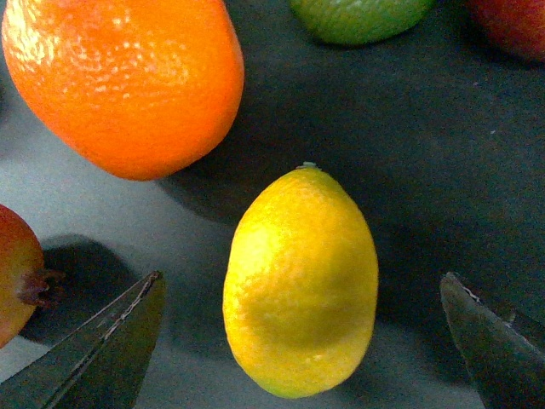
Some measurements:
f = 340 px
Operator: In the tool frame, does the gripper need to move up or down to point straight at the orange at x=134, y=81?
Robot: up
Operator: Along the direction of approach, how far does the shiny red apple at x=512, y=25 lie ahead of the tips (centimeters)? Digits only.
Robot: 8.1
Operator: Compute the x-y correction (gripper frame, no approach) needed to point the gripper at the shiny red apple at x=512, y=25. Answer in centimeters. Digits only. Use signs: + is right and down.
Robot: [8.9, -6.6]
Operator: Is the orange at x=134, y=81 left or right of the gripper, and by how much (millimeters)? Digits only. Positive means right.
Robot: -50
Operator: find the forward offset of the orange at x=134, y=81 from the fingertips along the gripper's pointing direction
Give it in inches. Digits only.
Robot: 1.3
